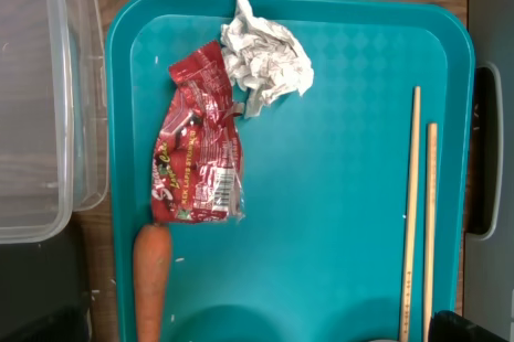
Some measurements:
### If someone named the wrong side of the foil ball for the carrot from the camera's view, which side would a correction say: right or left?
left

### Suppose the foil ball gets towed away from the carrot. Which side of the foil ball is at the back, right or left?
left

